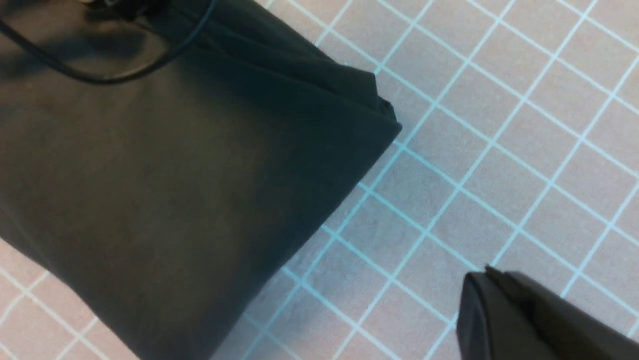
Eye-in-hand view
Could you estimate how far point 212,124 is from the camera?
That's 31.4 centimeters.
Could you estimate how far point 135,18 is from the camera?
That's 32.6 centimeters.
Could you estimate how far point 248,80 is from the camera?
That's 31.7 centimeters.
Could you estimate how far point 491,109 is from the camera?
That's 32.5 centimeters.
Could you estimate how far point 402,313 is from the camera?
That's 30.6 centimeters.
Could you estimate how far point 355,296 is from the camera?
That's 30.8 centimeters.
